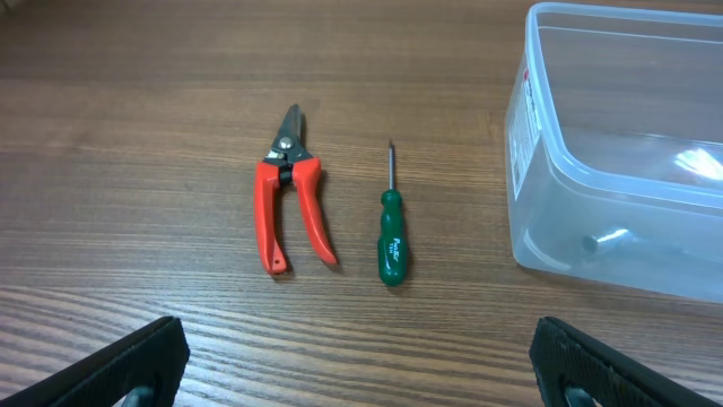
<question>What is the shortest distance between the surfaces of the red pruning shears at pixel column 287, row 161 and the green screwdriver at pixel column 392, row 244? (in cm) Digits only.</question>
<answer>2.7</answer>
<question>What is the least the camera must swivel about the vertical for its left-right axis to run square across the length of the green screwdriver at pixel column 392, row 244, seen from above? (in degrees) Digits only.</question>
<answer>2</answer>
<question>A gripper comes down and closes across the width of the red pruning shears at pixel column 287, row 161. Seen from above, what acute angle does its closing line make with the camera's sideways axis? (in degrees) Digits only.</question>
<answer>10</answer>
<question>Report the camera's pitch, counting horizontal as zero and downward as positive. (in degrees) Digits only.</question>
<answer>50</answer>
